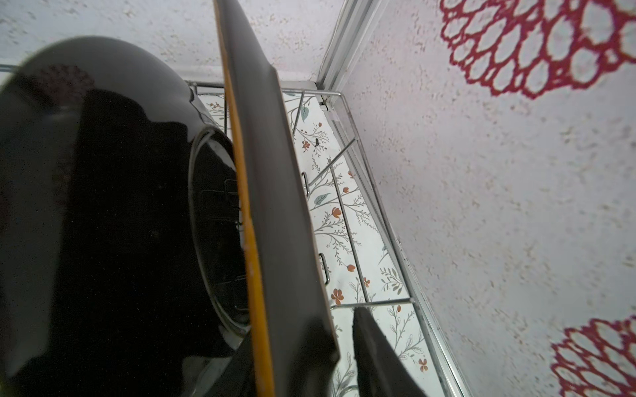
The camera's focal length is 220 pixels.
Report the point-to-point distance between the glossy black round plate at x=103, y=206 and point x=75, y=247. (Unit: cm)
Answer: 1.3 centimetres
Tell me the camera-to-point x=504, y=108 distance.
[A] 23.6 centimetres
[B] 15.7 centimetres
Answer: A
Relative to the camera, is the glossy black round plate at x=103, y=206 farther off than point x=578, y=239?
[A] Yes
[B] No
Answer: B
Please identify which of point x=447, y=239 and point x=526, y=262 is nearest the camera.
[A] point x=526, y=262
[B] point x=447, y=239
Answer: A
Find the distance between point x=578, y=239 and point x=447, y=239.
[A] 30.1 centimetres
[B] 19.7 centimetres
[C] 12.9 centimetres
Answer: C
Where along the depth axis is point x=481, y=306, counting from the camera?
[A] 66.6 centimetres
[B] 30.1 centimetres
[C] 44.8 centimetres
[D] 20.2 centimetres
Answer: B
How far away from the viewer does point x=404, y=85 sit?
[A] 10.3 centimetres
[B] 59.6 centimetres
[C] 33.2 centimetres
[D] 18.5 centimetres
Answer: C
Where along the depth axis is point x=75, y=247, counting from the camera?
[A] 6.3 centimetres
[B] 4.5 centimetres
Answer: A
